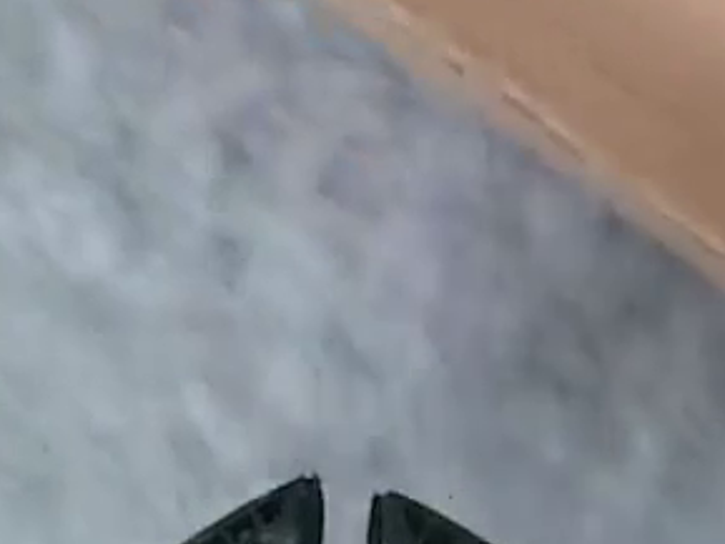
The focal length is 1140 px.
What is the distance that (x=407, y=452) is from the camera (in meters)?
0.162

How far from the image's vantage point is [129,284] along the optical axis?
0.158 m

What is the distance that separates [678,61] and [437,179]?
0.116 ft

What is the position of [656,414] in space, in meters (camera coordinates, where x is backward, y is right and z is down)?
(-0.160, 0.042, 0.020)

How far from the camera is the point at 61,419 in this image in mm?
162

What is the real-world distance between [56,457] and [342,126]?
0.063m

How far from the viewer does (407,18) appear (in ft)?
0.490

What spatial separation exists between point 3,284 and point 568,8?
0.085 meters

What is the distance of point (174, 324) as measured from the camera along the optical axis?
159 millimetres

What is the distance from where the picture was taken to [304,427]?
162 mm

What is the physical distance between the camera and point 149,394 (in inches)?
6.35

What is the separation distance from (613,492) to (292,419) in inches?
1.88

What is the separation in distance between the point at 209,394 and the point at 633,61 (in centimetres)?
7.4

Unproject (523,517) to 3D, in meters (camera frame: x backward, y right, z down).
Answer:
(-0.164, 0.023, 0.036)

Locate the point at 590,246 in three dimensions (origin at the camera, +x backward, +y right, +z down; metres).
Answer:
(-0.156, 0.032, -0.003)

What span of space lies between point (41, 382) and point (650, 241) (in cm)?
8.8

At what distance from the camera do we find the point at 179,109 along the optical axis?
0.153 metres

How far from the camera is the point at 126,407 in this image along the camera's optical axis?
16.2 cm
